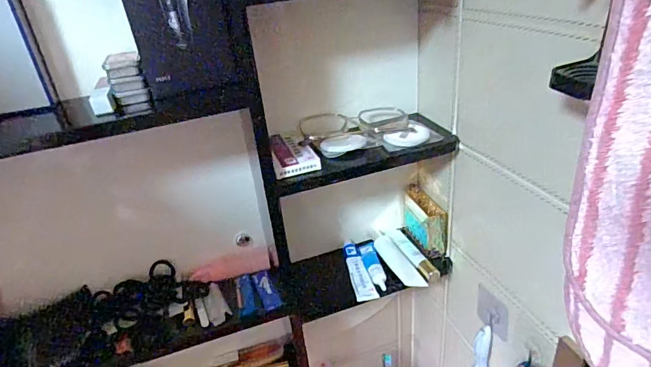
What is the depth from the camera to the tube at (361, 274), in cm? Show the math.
Opposite edges: (344, 244), (370, 300)
True size parallel to the image plane ≈ 8.7 cm
Size in pixels = √((370 - 344)² + (300 - 244)²) = 62 px
Focal length ≈ 430 px
Distance from the camera = focal length · true size / size in pixels = 430 · 8.7 / 62 = 60.3 cm
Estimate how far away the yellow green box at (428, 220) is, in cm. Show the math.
Opposite edges: (410, 184), (443, 255)
True size parallel to the image plane ≈ 11.6 cm
Size in pixels = √((443 - 410)² + (255 - 184)²) = 78 px
Distance from the camera = focal length · true size / size in pixels = 430 · 11.6 / 78 = 63.9 cm
